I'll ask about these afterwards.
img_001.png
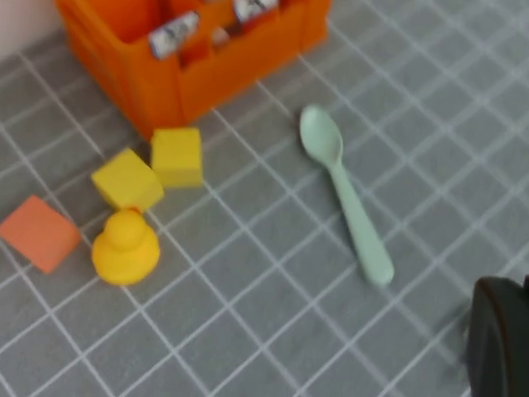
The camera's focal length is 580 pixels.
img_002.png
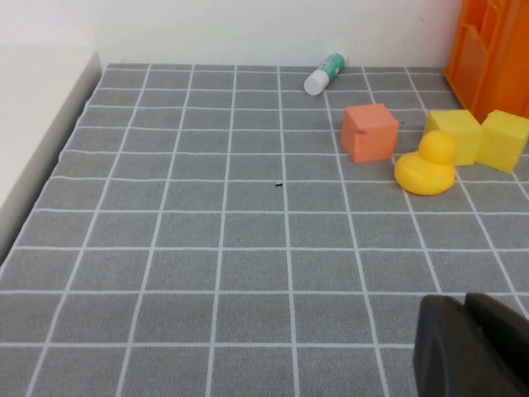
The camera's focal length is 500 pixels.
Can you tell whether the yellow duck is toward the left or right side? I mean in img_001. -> left
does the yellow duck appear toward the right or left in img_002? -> right
